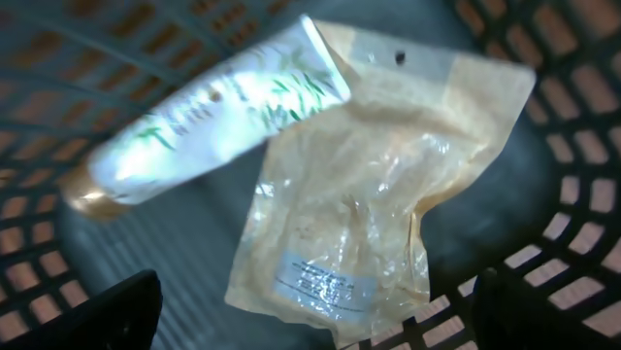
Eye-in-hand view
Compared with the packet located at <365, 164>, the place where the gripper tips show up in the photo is lower.
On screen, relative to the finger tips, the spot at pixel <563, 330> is lower.
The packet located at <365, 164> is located 13 cm from the end effector's fingertips.
